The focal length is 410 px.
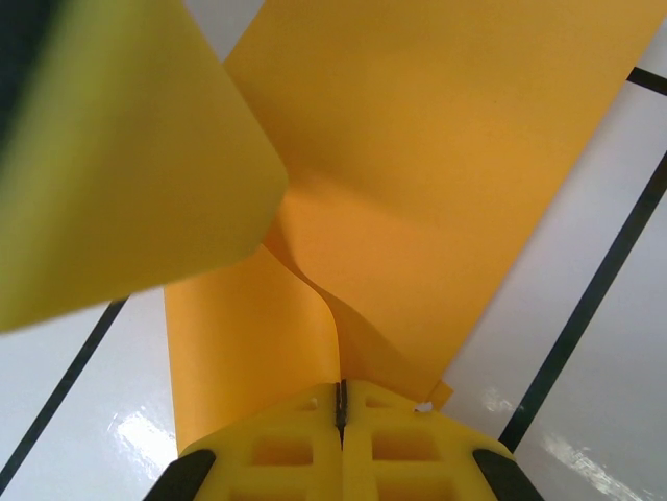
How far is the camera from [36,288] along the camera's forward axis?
3.6cm

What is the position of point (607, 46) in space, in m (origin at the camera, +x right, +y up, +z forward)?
(0.065, 0.049, 0.096)

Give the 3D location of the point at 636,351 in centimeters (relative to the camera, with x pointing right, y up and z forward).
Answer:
(6.5, -2.1, 8.7)

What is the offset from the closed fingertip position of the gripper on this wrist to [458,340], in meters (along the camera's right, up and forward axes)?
(0.026, 0.015, 0.001)

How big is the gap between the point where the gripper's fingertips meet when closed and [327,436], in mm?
27

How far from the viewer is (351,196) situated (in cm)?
10.3

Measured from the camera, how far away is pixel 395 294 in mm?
98

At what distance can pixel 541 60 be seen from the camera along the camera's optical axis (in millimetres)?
99

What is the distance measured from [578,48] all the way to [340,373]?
0.096 metres

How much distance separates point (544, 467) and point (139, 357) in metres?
0.100

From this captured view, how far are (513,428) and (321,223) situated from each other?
64 millimetres

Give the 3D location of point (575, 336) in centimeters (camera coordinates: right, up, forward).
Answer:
(5.3, -1.8, 9.0)

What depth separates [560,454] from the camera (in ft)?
0.284

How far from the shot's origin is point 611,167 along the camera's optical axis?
0.094m

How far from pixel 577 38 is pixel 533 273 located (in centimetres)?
5.8

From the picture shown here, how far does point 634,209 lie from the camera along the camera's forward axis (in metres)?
0.092

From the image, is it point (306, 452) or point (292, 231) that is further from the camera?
point (292, 231)

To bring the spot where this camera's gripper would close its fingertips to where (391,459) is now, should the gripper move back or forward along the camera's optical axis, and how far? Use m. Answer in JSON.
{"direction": "back", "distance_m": 0.022}

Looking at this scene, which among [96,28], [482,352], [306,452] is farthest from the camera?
[482,352]

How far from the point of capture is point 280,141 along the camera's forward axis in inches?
4.31

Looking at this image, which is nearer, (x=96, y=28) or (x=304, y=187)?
(x=96, y=28)

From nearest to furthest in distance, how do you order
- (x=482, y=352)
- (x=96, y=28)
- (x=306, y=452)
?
(x=96, y=28) → (x=306, y=452) → (x=482, y=352)

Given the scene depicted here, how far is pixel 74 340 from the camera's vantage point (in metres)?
0.112

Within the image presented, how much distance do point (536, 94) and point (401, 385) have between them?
0.250ft

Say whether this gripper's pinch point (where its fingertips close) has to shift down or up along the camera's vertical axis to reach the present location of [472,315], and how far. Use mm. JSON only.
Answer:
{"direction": "up", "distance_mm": 21}

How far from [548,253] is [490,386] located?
33 mm

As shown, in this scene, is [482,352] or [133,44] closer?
[133,44]
